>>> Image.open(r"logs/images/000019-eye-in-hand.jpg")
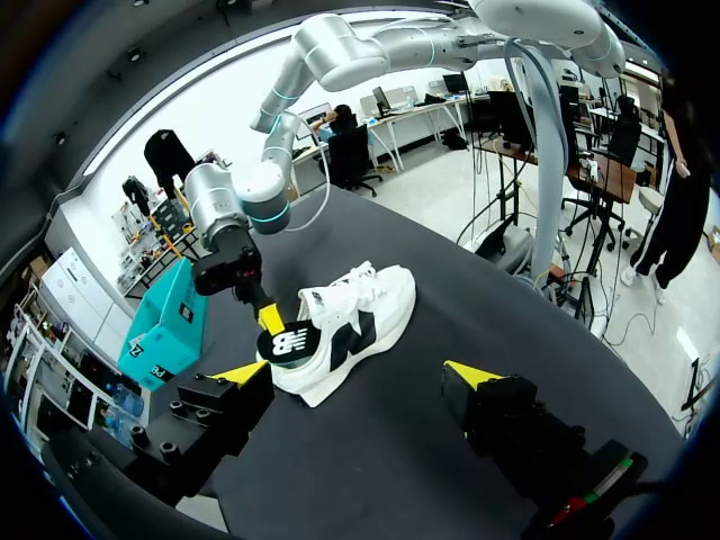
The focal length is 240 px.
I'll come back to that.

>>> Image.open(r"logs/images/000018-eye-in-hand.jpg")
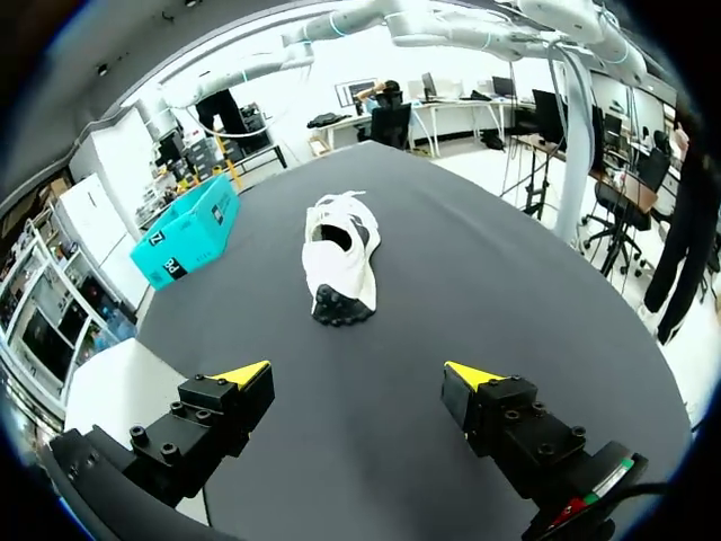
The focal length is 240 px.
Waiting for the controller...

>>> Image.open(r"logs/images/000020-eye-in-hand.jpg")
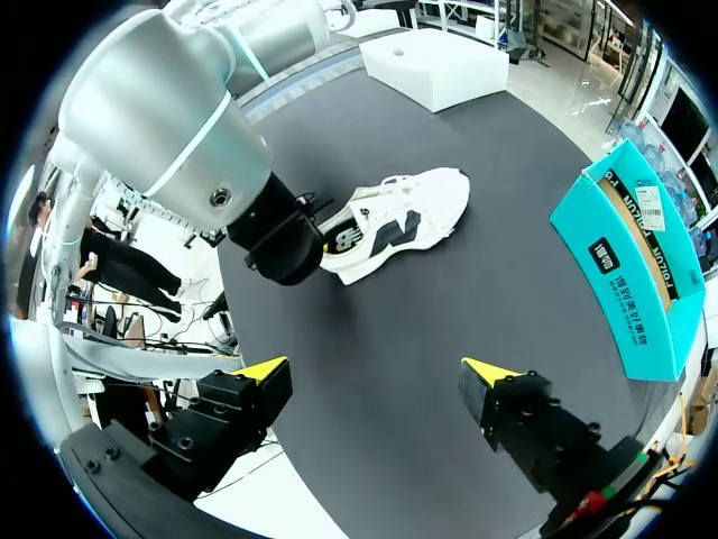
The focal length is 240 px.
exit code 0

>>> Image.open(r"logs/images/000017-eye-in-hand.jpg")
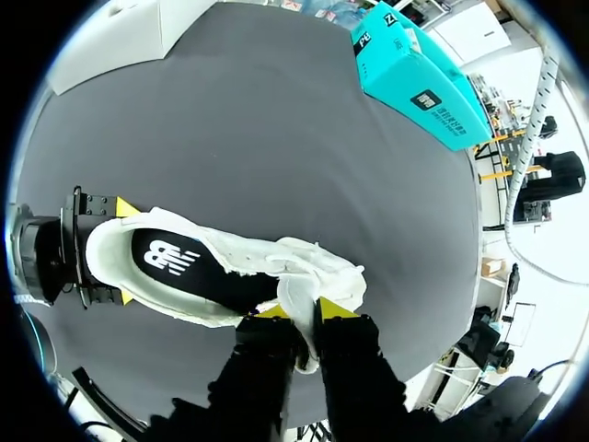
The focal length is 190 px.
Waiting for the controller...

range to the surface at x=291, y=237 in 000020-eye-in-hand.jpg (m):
0.21
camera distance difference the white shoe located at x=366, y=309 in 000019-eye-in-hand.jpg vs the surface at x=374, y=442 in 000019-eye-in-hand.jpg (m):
0.09
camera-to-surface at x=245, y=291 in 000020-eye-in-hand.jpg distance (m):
0.47
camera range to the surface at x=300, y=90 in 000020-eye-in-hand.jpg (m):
0.70
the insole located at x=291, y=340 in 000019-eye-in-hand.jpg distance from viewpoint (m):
0.31
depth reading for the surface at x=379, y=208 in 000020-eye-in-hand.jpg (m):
0.34
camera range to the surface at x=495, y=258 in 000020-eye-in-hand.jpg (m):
0.37
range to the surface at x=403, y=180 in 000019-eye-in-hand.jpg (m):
2.72
